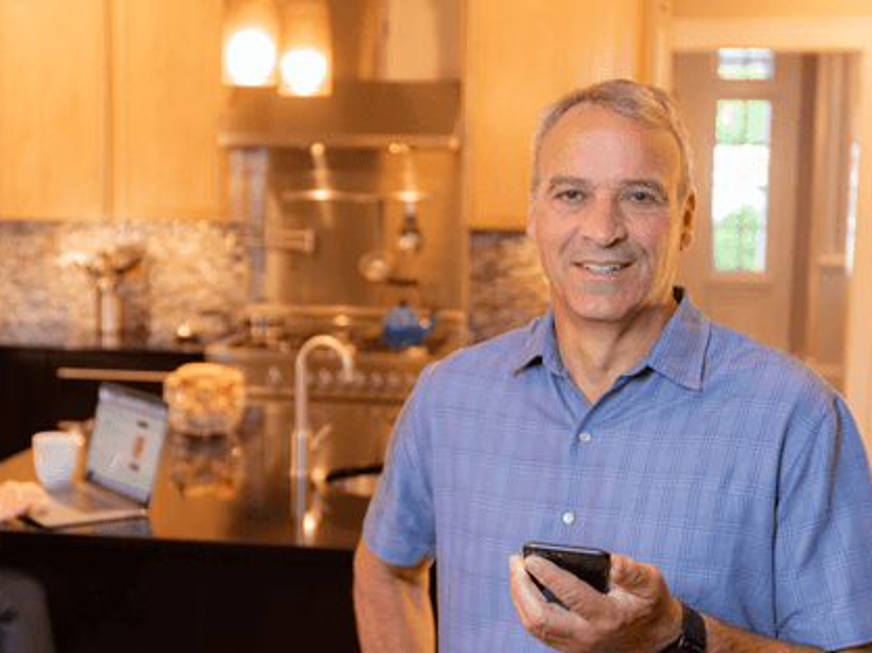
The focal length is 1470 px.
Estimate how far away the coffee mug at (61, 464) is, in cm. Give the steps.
Edge pixels: (57, 430), (57, 489)
Actual span ≈ 14.4 cm
Span in pixels = 489 - 430 = 59 px
Distance = focal length · actual span / span in pixels = 1470 · 14.4 / 59 = 358.8 cm
